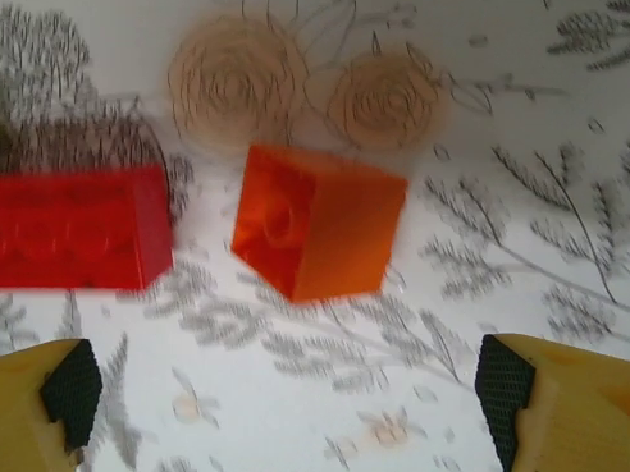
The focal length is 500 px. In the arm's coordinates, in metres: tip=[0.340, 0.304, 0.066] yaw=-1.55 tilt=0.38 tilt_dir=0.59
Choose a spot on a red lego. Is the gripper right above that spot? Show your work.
Red lego: at (49, 228)
Going straight down, the gripper lands at: (308, 312)
Offset right in the picture: about -0.072 m
Offset up in the picture: about 0.015 m
Picture right, in the arm's axes = (cos(yaw), sin(yaw)) = (cos(-1.55), sin(-1.55)) = (0.021, -1.000)
Picture up, in the arm's axes = (-sin(yaw), cos(yaw)) = (1.000, 0.021)
Move = offset right * picture right + offset up * picture up = -0.072 * (0.021, -1.000) + 0.015 * (1.000, 0.021) = (0.013, 0.072) m
Goal = tip + move = (0.340, 0.304) + (0.013, 0.072) = (0.353, 0.376) m
Distance to move = sqrt(0.013^2 + 0.072^2) = 0.073 m
Lined up (within 0.02 m)? 0.073 >= 0.02, so no
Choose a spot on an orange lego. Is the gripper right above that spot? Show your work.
Orange lego: at (318, 221)
Going straight down, the gripper lands at: (308, 312)
Offset right in the picture: about 0.002 m
Offset up in the picture: about 0.021 m
Picture right, in the arm's axes = (cos(yaw), sin(yaw)) = (cos(-1.55), sin(-1.55)) = (0.021, -1.000)
Picture up, in the arm's axes = (-sin(yaw), cos(yaw)) = (1.000, 0.021)
Move = offset right * picture right + offset up * picture up = 0.002 * (0.021, -1.000) + 0.021 * (1.000, 0.021) = (0.021, -0.002) m
Goal = tip + move = (0.340, 0.304) + (0.021, -0.002) = (0.361, 0.302) m
Distance to move = sqrt(0.021^2 + (-0.002)^2) = 0.021 m
Lined up (within 0.02 m)? 0.021 >= 0.02, so no
